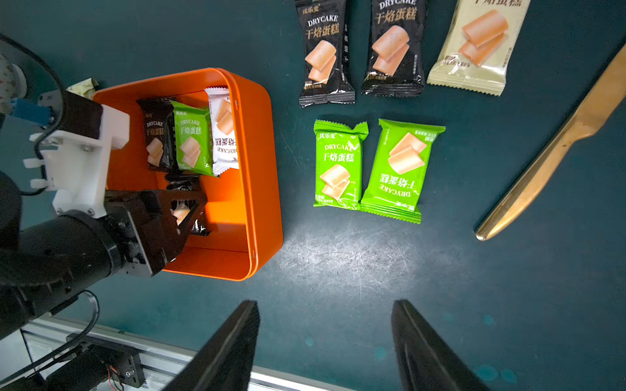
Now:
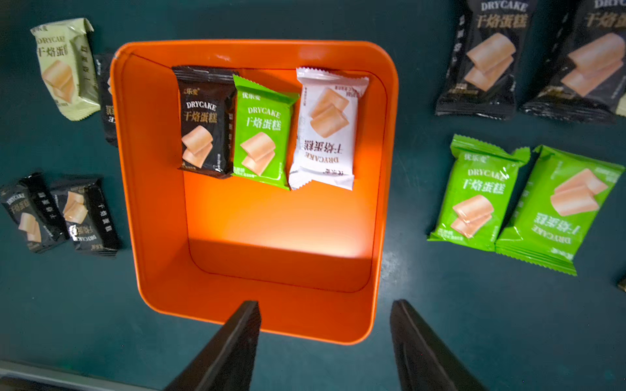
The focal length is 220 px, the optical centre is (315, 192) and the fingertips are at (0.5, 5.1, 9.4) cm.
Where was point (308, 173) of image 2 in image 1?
[222, 162]
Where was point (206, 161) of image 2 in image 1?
[161, 161]
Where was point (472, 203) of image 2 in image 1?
[333, 171]
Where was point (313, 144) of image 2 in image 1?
[221, 141]
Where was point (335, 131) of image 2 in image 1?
[233, 129]
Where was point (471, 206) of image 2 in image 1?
[332, 174]
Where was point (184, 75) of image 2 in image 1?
[144, 105]
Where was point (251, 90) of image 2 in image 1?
[180, 108]
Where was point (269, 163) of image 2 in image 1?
[198, 158]
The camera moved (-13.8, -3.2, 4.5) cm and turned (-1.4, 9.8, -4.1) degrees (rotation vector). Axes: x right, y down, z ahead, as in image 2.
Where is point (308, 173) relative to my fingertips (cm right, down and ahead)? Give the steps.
Match in image 1: (222, 162)
Lens distortion: small
With the camera's turn undone = (222, 162) rotated by (1.4, -9.8, 4.1) degrees = (176, 145)
Disparity in x = 176 − 308 = -132 px
Pixels from centre = 176 − 315 = -139 px
Depth = (focal length × move right − pixels from centre × move ahead) / disparity = (220 × (-13.8) − (-139) × 4.5) / (-132) = (-3036 − (-625.5)) / (-132) = -2410.5 / (-132) = 18.3 cm
Right of the camera = (x − centre x) × depth / focal length = (308 − 315) × 18.3 / 220 = -0.6 cm
Down from the camera = (y − centre y) × depth / focal length = (173 − 192) × 18.3 / 220 = -1.6 cm
Offset = (right, down, depth) − fingertips = (-0.6, -1.6, 18.3) − (0.5, 5.1, 9.4) = (-1.1, -6.7, 8.9) cm
Between the fingers? no
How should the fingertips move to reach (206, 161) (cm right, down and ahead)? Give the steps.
Match in image 1: (161, 161)
Lens distortion: small
With the camera's turn undone = (161, 161) rotated by (1.4, -9.8, 4.1) degrees = (99, 136)
Disparity in x = 99 − 206 = -107 px
Pixels from centre = 99 − 315 = -216 px
Depth = (focal length × move right − pixels from centre × move ahead) / disparity = (220 × (-13.8) − (-216) × 4.5) / (-107) = (-3036 − (-972)) / (-107) = -2064 / (-107) = 19.3 cm
Right of the camera = (x − centre x) × depth / focal length = (206 − 315) × 19.3 / 220 = -9.6 cm
Down from the camera = (y − centre y) × depth / focal length = (161 − 192) × 19.3 / 220 = -2.7 cm
Offset = (right, down, depth) − fingertips = (-9.6, -2.7, 19.3) − (0.5, 5.1, 9.4) = (-10.1, -7.8, 9.9) cm
Between the fingers? no
